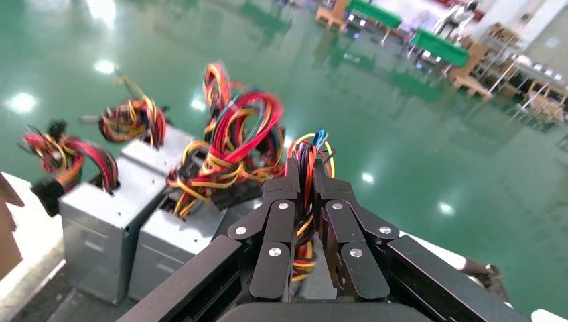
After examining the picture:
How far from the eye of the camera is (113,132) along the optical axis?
410 millimetres

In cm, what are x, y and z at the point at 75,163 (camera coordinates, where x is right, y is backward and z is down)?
(-21.2, -29.2, -0.1)

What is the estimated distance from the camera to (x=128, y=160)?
0.324 m

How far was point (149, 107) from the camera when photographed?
0.371 metres

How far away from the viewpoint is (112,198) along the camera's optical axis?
11.10 inches

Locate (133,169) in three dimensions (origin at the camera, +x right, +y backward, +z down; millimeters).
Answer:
(-166, -318, 5)

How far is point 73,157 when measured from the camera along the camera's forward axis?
29.3 centimetres

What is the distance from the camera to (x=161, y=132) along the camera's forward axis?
36.1 cm

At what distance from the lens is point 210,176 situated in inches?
9.90

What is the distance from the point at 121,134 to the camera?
1.352ft

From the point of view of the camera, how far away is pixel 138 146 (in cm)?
34.2
